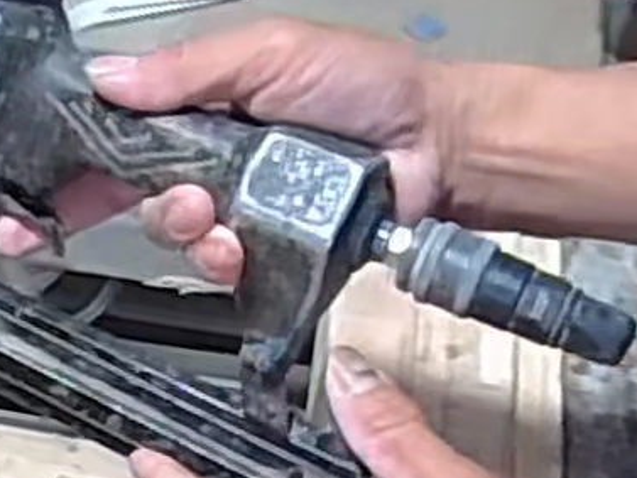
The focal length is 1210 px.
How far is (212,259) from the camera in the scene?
0.406 metres

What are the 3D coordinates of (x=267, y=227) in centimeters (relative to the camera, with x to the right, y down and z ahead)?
(-1.7, -0.4, 40.5)

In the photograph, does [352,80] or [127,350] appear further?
[127,350]

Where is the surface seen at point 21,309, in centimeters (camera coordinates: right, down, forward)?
(-11.8, 2.8, 47.1)

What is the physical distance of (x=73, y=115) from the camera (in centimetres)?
43.5

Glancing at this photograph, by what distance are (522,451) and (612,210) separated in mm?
255

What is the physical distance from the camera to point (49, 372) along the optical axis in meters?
0.464

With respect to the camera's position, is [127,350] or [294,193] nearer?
[294,193]

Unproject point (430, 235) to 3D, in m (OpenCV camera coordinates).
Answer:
(0.036, -0.001, 0.410)

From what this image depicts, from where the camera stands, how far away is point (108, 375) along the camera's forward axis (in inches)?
18.18

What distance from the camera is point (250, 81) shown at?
1.371ft

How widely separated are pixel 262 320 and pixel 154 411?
62 millimetres

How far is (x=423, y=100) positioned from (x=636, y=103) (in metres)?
0.075

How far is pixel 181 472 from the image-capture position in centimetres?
42.8

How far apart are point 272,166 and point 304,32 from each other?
48 mm

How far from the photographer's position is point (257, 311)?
42.9 centimetres

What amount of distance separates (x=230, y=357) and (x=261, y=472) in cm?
4.5

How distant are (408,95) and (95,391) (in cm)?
16.0

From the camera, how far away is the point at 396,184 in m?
0.437

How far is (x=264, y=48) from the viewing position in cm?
41.8

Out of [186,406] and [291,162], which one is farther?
[186,406]
